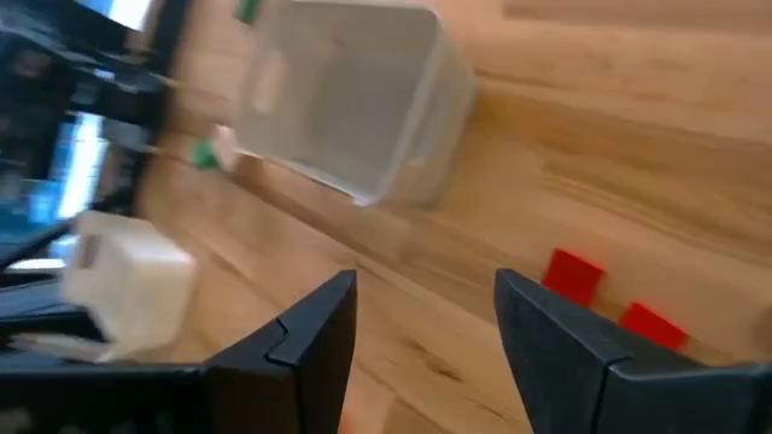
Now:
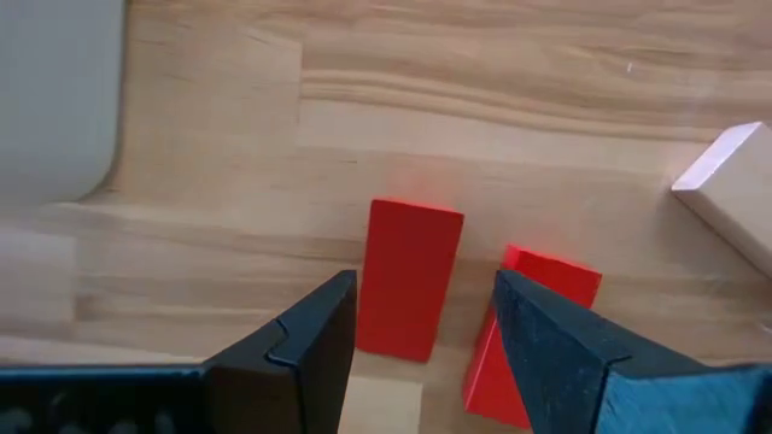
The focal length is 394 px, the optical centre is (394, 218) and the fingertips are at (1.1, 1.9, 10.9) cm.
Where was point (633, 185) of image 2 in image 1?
[741, 292]
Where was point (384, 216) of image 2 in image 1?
[559, 258]
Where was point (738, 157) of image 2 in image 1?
out of view
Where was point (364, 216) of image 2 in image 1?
[549, 256]
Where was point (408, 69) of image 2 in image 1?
[597, 182]
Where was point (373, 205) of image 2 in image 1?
[555, 251]
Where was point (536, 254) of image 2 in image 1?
[648, 310]
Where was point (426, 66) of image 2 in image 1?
[610, 184]
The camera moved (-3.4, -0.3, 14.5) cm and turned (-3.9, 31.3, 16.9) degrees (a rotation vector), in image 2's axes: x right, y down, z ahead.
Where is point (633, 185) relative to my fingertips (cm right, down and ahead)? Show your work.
Match in image 1: (741, 292)
Lens distortion: small
Without the rotation = (741, 292) rotated by (3.9, -31.3, -16.9) degrees = (467, 199)
Parallax in x = 467 − 633 = -166 px
Pixels from centre = 467 − 394 = 73 px
Depth = (focal length × move right − pixels from centre × move ahead) / parallax = (394 × (-3.4) − 73 × 14.5) / (-166) = (-1339.6 − 1058.5) / (-166) = -2398.1 / (-166) = 14.4 cm
Right of the camera = (x − centre x) × depth / focal length = (633 − 394) × 14.4 / 394 = 8.7 cm
Down from the camera = (y − centre y) × depth / focal length = (185 − 218) × 14.4 / 394 = -1.2 cm
Offset = (right, down, depth) − fingertips = (8.7, -1.2, 14.4) − (1.1, 1.9, 10.9) = (7.6, -3.1, 3.5) cm
Would closing now pinch that exact spot? no
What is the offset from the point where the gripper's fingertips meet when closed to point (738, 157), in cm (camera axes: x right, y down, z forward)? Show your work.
Match in image 1: out of view, so can't triangulate
Depth by eye ≈ 12.8 cm
Right of the camera = (x − centre x) × depth / focal length = (738 − 394) × 12.8 / 394 = 11.2 cm
Down from the camera = (y − centre y) × depth / focal length = (157 − 218) × 12.8 / 394 = -2.0 cm
Offset = (right, down, depth) − fingertips = (11.2, -2.0, 12.8) − (1.1, 1.9, 10.9) = (10.1, -3.9, 1.9) cm
Would closing now pinch that exact spot? no
